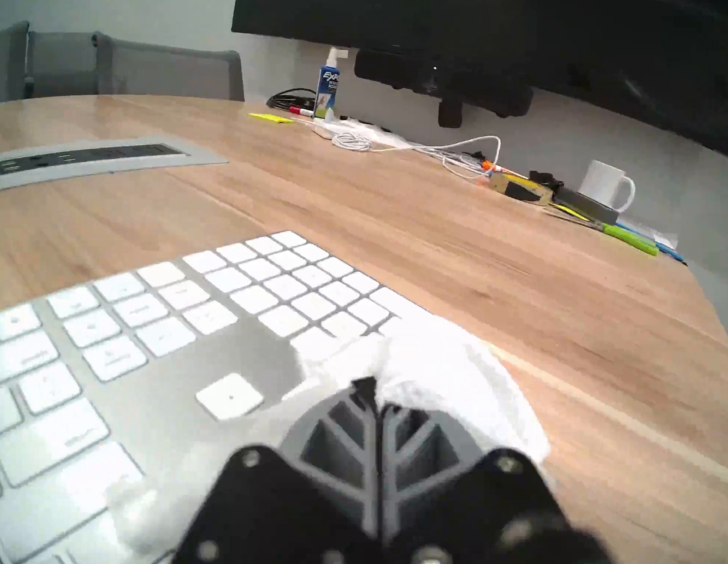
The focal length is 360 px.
How far is the keyboard located at <63, 387> from the white mug located at <605, 182>? [cm]
86.2 cm
Order the keyboard located at <63, 387> and the white mug located at <605, 182> by distance to the camera: which is closest?
Pretty sure it's the keyboard.
Camera-to-point <589, 61> range? [cm]
About 63.8 cm from the camera.
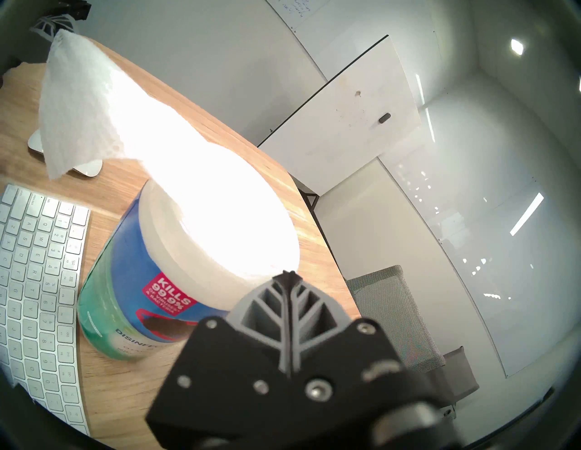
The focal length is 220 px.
How far is the white mouse located at <88, 168> from the blue-green canister located at <132, 299>? [cm]
26.2 cm
Order the blue-green canister located at <132, 299> and the white mouse located at <88, 168> by distance to the camera: which is closest?
Pretty sure it's the blue-green canister.
Camera-to-point <107, 278> range? [cm]
About 12.4 cm from the camera.
